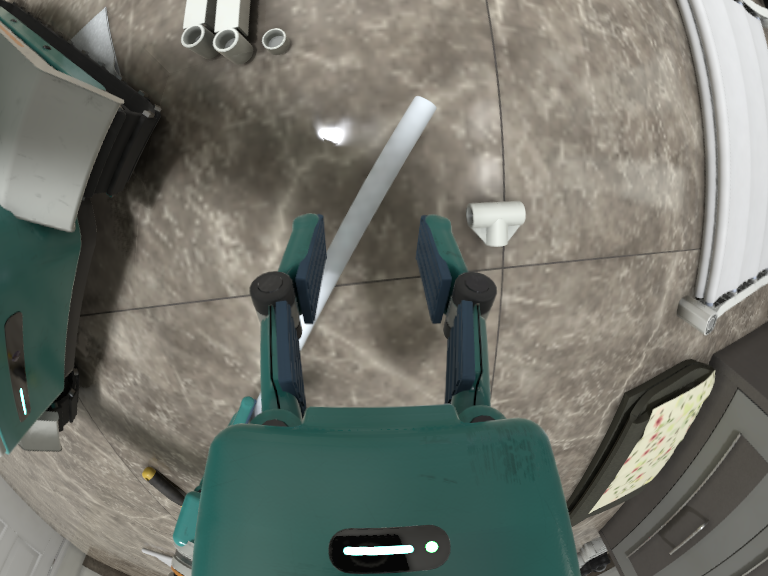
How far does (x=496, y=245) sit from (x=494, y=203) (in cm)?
3.8

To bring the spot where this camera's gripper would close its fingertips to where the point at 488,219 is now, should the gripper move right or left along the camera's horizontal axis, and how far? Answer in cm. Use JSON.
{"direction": "right", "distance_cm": 9.7}

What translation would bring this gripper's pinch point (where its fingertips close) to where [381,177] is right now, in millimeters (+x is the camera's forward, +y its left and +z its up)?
(54, -3, 54)

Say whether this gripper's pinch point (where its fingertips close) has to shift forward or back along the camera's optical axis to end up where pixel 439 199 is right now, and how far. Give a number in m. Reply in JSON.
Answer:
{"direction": "forward", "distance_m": 0.142}

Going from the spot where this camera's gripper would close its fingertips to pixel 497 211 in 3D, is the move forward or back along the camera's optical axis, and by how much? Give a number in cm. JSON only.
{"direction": "forward", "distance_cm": 12.8}

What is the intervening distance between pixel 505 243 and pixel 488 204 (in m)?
0.039

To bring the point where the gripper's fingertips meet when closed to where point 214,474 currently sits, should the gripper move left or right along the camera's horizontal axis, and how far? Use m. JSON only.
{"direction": "left", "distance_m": 0.025}

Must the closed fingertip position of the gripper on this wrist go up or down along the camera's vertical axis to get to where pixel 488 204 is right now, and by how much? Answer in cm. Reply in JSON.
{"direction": "up", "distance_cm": 6.0}

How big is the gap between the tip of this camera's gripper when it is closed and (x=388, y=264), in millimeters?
163

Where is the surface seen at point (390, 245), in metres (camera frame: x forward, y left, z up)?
(0.291, -0.006, 0.039)

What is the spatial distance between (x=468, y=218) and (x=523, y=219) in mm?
52

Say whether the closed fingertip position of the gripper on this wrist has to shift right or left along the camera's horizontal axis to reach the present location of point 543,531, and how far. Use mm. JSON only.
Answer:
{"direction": "right", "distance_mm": 32}

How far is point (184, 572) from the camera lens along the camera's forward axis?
0.128m

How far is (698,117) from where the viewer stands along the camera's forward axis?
242 mm

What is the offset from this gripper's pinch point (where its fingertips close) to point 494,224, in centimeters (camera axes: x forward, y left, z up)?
(13.2, -10.4, 4.2)

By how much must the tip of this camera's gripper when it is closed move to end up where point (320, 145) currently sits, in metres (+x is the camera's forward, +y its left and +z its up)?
(0.116, 0.050, 0.109)

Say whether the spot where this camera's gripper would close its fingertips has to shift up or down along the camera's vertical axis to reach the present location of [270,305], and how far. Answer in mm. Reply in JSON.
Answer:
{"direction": "down", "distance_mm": 20}

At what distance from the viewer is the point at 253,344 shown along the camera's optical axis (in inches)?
12.65

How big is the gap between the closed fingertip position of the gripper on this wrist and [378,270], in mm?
164

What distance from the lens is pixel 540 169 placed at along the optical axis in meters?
0.271
